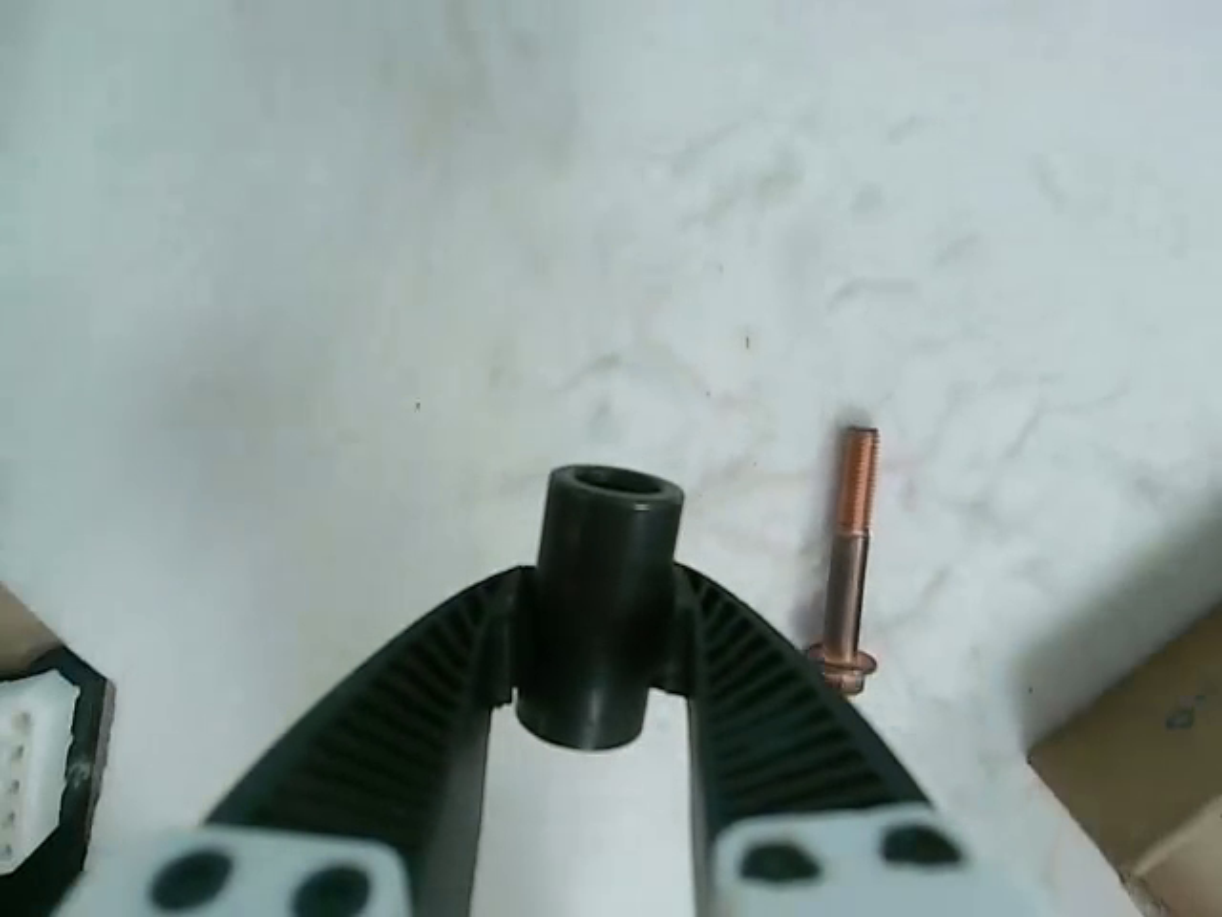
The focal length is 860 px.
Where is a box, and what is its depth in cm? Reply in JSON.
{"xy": [1146, 767], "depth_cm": 22.5}
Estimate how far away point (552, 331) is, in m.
0.227
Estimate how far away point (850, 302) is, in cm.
22.3
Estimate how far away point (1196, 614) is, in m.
0.241
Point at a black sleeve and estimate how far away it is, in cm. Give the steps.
Location: (611, 535)
Opposite edges: (527, 596), (670, 620)
Size in pixels = √((670 − 527)² + (620 − 596)²) = 145 px
Physical size ≈ 2.2 cm
Depth = focal length × physical size / size in pixels = 860 × 2.2 / 145 = 13.0 cm
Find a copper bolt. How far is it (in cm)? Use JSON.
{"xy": [852, 554], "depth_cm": 23.2}
